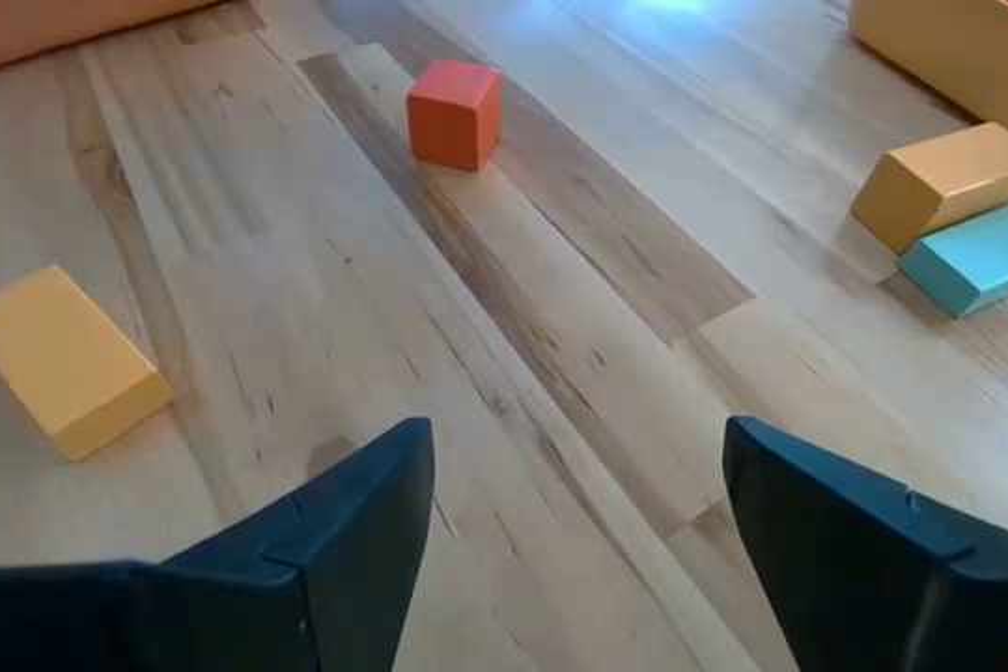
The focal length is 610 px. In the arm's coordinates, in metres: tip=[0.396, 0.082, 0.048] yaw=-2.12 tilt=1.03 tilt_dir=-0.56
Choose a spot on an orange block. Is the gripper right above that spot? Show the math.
Orange block: pixel (452, 101)
Where the gripper would land: (565, 556)
Error right in the picture ≈ -0.040 m
Error up in the picture ≈ 0.159 m
Picture right, in the arm's axes = (cos(yaw), sin(yaw)) = (cos(-2.12), sin(-2.12)) = (-0.522, -0.853)
Picture up, in the arm's axes = (-sin(yaw), cos(yaw)) = (0.853, -0.522)
Move = error right × picture right + error up × picture up = -0.040 × (-0.522, -0.853) + 0.159 × (0.853, -0.522) = (0.157, -0.049) m
New position = tip + move = (0.396, 0.082) + (0.157, -0.049) = (0.553, 0.033) m
Length of the move = √(0.157² + (-0.049)²) = 0.164 m
Lined up (within 0.02 m)? 0.164 ≥ 0.02, so no
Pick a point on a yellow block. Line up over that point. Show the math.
Yellow block: pixel (88, 385)
Where the gripper would land: (565, 556)
Error right in the picture ≈ -0.129 m
Error up in the picture ≈ 0.036 m
Picture right, in the arm's axes = (cos(yaw), sin(yaw)) = (cos(-2.12), sin(-2.12)) = (-0.522, -0.853)
Picture up, in the arm's axes = (-sin(yaw), cos(yaw)) = (0.853, -0.522)
Move = error right × picture right + error up × picture up = -0.129 × (-0.522, -0.853) + 0.036 × (0.853, -0.522) = (0.098, 0.091) m
New position = tip + move = (0.396, 0.082) + (0.098, 0.091) = (0.494, 0.173) m
Length of the move = √(0.098² + 0.091²) = 0.134 m
Lined up already (within 0.02 m)? 0.134 ≥ 0.02, so no
